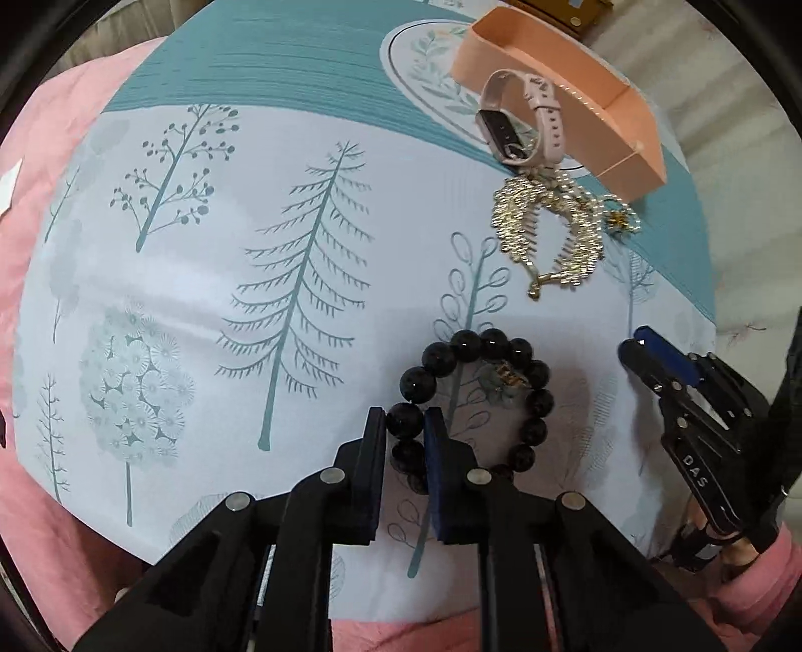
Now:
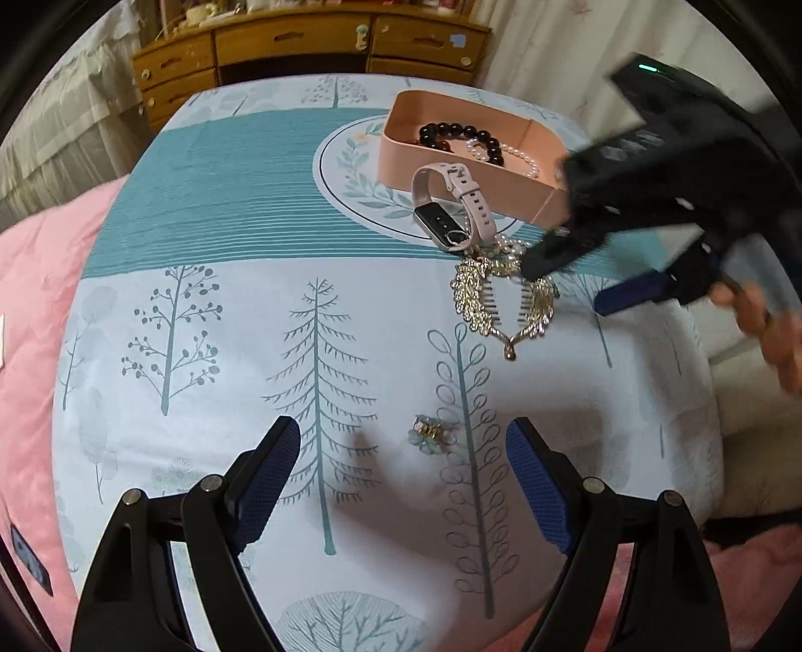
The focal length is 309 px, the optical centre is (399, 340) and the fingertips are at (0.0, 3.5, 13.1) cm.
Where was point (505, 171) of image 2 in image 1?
[590, 111]
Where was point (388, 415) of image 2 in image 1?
[377, 307]
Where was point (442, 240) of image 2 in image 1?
[499, 149]
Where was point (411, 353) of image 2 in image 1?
[426, 249]
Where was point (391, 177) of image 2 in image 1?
[465, 73]
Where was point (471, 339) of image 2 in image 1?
[498, 259]
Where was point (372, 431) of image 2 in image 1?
[353, 320]
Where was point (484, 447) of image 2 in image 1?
[471, 383]
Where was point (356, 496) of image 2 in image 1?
[311, 391]
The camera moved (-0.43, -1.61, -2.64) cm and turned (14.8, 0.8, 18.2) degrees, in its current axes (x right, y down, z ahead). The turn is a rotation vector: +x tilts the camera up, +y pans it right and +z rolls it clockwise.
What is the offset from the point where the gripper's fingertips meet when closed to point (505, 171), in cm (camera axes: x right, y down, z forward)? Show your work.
Match in image 1: (590, 111)
Lens distortion: too large to triangulate
Depth: about 19.8 cm
Right of the camera: about 8.0 cm
Down from the camera: about -12.7 cm
Offset = (right, down, depth) - fingertips = (8.0, -12.7, 19.8) - (0.0, 3.5, 13.1) = (8.0, -16.2, 6.7) cm
Between the fingers? no
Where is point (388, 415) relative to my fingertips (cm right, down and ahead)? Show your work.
Match in image 1: (377, 307)
Lens distortion: small
Without the rotation = (377, 307) rotated by (-14.8, -0.8, -18.2) degrees = (376, 395)
Parallax in y = 395 - 415 = -20 px
Pixels from centre = 395 - 340 = 55 px
Depth = (focal length * move down - pixels from centre * move ahead) / parallax = (309 * (-1.61) - 55 * (-2.64)) / (-20) = (-497.49 - (-145.2)) / (-20) = -352.29 / (-20) = 17.6 cm
Right of the camera = (x - centre x) * depth / focal length = (388 - 399) * 17.6 / 309 = -0.6 cm
Down from the camera = (y - centre y) * depth / focal length = (415 - 340) * 17.6 / 309 = 4.3 cm
Offset = (right, down, depth) - fingertips = (-0.6, 4.3, 17.6) - (0.0, 3.5, 13.1) = (-0.6, 0.8, 4.5) cm
Between the fingers? no
